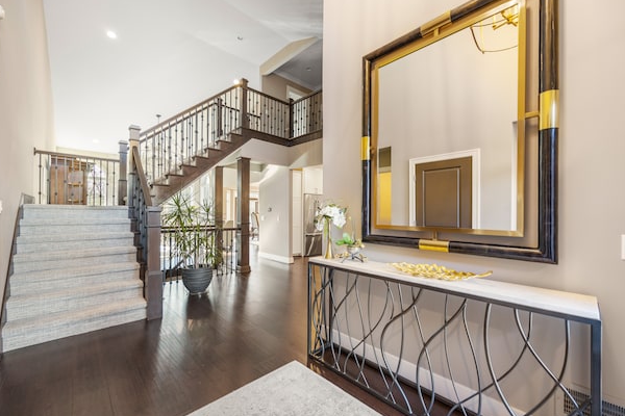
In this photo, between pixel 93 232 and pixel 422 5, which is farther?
pixel 93 232

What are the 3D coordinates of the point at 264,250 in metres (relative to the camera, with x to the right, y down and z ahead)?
(-1.36, 1.19, 7.17)

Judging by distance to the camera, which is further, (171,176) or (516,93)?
(171,176)

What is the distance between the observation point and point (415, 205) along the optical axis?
186 cm

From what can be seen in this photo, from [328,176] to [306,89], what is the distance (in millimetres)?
6682

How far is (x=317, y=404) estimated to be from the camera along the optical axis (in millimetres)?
1483

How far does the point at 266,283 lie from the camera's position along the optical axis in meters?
4.57

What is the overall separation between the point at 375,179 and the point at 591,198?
1.21m

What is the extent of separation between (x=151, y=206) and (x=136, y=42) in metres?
4.65

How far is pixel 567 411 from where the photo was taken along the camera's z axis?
1281 millimetres

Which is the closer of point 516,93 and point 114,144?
point 516,93

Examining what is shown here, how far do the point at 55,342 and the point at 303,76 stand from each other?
7.69 m

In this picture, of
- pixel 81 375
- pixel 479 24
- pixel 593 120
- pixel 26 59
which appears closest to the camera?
pixel 593 120

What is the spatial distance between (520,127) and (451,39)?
755 mm

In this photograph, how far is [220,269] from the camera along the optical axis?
213 inches

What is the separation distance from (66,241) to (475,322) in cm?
437

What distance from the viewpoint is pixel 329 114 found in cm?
253

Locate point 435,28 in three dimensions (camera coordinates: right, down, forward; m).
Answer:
(0.82, -1.19, 1.74)

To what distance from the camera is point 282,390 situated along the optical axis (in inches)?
62.8

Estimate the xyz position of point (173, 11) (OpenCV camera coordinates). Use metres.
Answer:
(-2.63, -3.71, 4.87)

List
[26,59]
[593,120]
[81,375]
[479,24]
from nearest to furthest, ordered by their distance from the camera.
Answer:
[593,120] → [479,24] → [81,375] → [26,59]

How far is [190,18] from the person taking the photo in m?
5.05

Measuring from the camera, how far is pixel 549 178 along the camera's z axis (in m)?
1.30
